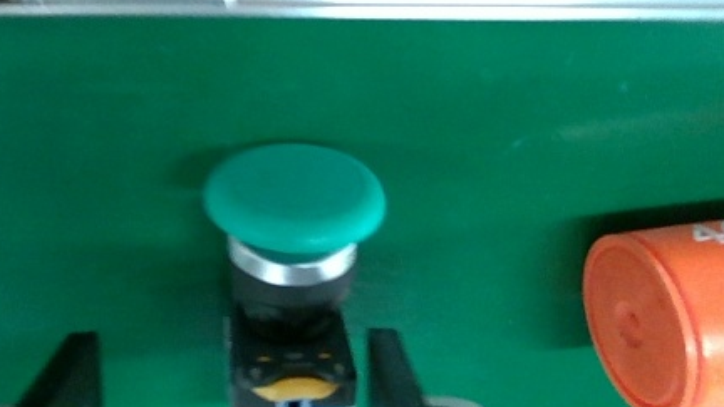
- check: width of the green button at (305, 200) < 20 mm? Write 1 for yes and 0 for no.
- 0
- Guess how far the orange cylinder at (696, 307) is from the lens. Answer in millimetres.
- Somewhere near 146 mm.
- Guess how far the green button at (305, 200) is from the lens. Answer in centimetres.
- Maybe 14.5 cm.
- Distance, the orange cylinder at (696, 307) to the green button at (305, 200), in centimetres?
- Roughly 9.2 cm.
